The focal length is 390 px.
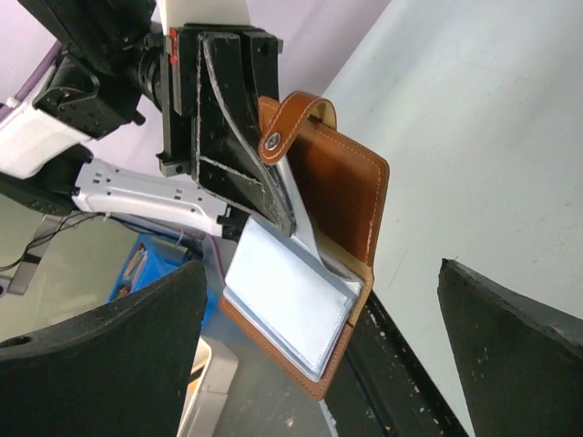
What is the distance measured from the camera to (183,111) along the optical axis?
0.244 meters

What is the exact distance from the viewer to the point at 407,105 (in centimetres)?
57.9

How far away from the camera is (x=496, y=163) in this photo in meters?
0.426

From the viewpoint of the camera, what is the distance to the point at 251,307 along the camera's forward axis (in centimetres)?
26.4

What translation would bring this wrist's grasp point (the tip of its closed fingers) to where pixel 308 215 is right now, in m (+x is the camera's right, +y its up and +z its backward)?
(-0.002, 0.020, -0.076)

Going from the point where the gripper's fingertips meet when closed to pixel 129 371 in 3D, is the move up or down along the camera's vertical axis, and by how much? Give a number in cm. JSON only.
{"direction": "down", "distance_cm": 1.7}

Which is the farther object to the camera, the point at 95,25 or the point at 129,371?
the point at 95,25

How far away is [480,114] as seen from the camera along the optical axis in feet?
1.532

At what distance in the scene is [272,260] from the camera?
0.823 feet

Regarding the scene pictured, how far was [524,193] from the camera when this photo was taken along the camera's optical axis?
38.9 cm

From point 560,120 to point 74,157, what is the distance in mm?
583

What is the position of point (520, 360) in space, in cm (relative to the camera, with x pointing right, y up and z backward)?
(5.1, -3.2, -8.3)

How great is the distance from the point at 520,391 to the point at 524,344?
0.44 inches

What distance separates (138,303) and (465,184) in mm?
430

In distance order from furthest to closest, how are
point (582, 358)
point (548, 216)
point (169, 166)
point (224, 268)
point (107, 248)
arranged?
point (107, 248), point (224, 268), point (548, 216), point (169, 166), point (582, 358)

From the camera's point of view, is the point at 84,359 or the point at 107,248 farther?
the point at 107,248

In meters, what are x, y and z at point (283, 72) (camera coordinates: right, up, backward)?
(-0.014, 0.296, -0.796)

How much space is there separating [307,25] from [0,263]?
0.786 metres

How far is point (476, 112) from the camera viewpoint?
1.553ft

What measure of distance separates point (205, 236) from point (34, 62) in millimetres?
467

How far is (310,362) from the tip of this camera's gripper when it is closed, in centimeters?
10.7

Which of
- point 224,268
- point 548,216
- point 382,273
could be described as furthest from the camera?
point 224,268

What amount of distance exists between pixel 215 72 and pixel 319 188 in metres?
0.089

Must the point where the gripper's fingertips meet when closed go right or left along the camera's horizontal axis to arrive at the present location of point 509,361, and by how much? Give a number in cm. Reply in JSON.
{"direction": "right", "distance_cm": 3.9}

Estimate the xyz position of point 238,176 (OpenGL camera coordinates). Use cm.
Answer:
(-3.4, 2.8, -26.0)

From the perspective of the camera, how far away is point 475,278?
0.115 metres

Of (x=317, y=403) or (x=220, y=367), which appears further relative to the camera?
(x=220, y=367)
